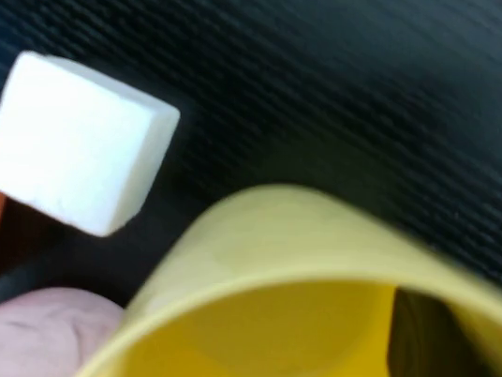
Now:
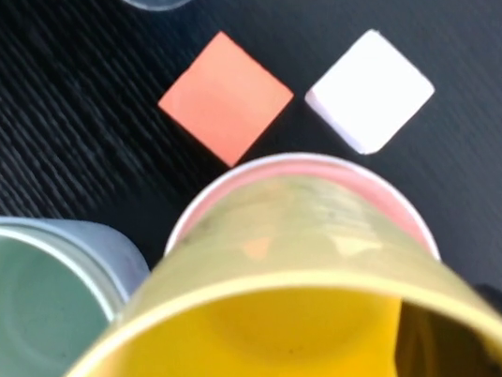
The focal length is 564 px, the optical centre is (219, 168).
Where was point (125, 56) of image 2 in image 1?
out of view
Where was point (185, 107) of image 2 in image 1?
out of view
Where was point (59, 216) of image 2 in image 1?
out of view
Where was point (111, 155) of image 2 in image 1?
out of view
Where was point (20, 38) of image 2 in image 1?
out of view
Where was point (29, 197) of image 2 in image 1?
out of view
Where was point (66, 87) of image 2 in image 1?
out of view
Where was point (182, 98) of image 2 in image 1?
out of view
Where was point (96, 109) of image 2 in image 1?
out of view
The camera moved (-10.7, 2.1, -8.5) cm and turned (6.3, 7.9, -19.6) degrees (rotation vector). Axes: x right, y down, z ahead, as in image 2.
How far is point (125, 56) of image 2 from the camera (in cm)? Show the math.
Same point in image 1: out of view, so can't triangulate
Depth ≈ 25.5 cm
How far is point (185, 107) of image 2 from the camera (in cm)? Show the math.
Same point in image 1: out of view, so can't triangulate
Depth ≈ 21.5 cm
